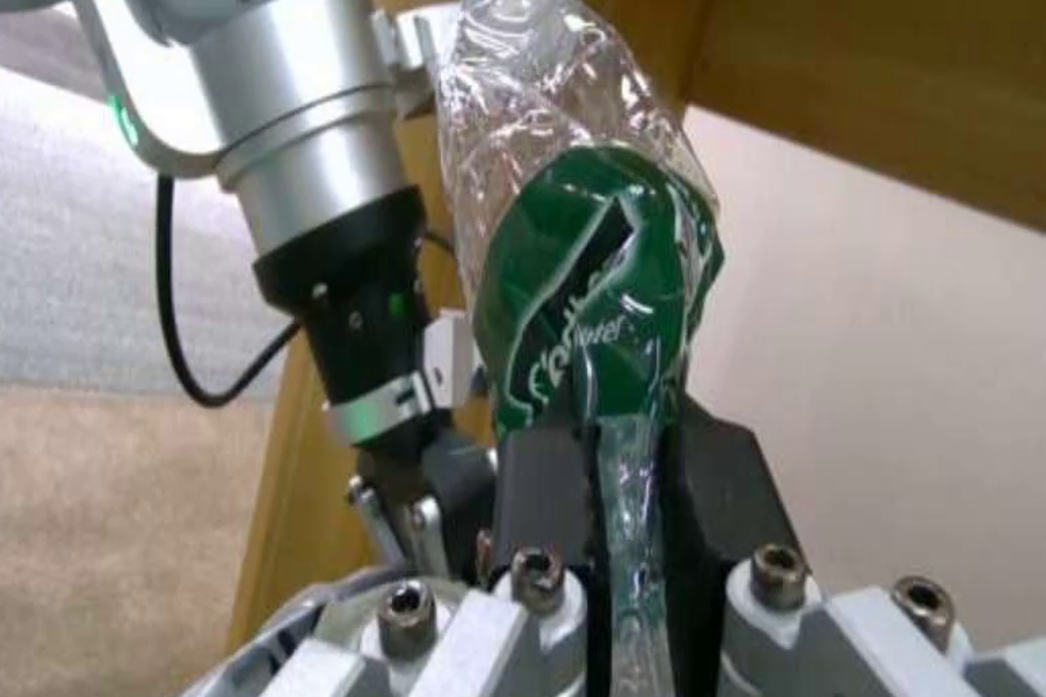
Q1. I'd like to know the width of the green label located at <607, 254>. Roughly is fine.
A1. 38 mm.

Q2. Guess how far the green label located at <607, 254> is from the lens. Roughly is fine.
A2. 112 mm.

